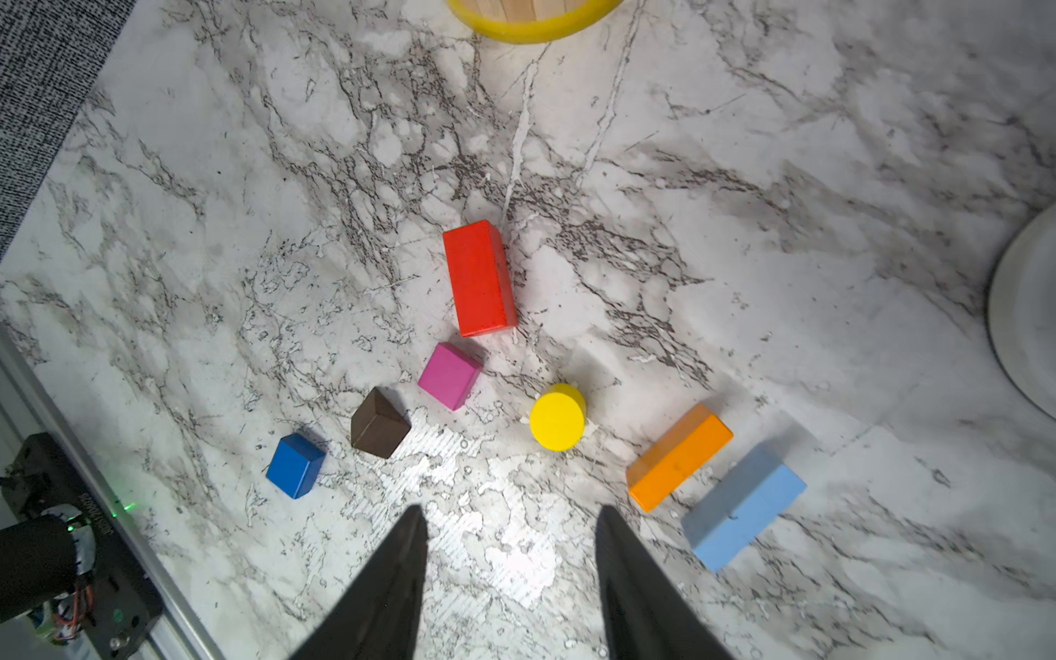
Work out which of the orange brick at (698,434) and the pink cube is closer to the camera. The orange brick is closer.
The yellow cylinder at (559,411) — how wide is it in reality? Roughly 0.029 m.
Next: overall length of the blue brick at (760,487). 0.058 m, roughly.
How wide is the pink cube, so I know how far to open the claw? 0.032 m wide.
